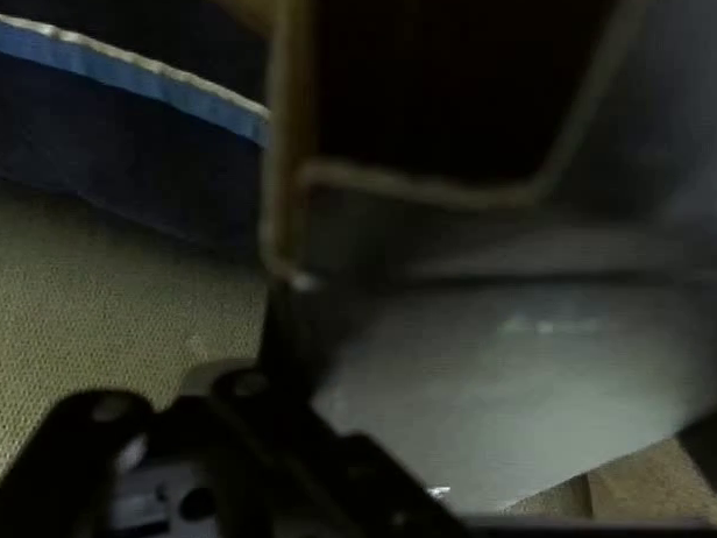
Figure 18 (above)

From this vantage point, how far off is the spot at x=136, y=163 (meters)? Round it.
0.44
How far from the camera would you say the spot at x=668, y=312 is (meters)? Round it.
0.12
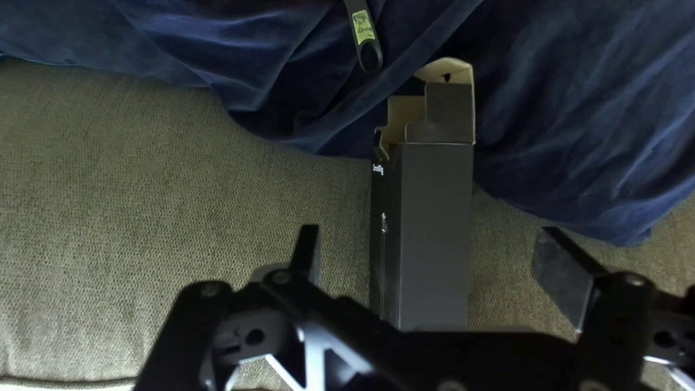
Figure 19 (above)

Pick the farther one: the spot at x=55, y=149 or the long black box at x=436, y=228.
spot at x=55, y=149
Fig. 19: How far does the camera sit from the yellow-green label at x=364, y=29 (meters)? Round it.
0.37
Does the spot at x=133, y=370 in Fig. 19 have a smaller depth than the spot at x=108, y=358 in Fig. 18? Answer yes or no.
Yes
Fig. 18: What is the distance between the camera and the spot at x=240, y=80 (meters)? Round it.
0.40
